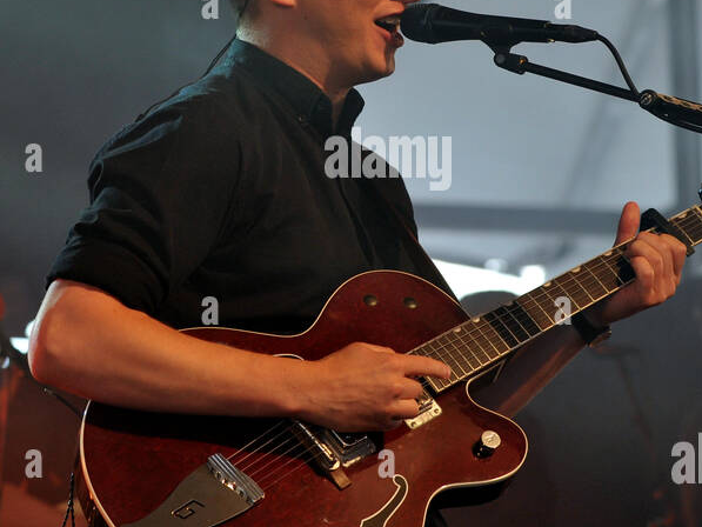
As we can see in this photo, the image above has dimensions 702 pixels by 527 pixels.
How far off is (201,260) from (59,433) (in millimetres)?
2844

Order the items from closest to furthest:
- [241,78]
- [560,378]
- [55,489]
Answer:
[241,78], [55,489], [560,378]

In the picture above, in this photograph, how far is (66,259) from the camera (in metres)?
2.06

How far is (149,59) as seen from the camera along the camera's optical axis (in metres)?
5.20

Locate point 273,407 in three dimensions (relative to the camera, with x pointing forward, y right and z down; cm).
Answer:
(207, -13, 23)

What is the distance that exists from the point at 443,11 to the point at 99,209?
81 cm

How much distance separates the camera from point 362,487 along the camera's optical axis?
215 centimetres

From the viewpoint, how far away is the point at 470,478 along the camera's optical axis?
222 cm

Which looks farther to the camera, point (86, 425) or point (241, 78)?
point (241, 78)

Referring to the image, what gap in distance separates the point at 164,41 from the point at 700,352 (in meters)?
2.83

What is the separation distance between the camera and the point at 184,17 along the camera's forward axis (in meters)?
5.24

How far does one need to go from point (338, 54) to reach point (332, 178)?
0.27 metres

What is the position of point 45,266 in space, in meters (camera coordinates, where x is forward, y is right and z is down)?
(5.08, -1.22, 0.01)

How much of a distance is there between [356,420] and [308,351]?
158mm

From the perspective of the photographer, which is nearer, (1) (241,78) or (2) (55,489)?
(1) (241,78)

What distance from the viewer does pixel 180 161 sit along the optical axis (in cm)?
216

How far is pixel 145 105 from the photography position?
5.15 m

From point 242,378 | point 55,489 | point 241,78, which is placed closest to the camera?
point 242,378

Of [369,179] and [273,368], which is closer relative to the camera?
[273,368]

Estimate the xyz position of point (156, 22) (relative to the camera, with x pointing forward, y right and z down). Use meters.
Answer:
(5.22, -0.80, -1.00)

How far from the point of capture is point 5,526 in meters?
4.65

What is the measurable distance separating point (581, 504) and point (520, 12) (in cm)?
226

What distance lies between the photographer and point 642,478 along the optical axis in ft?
17.9
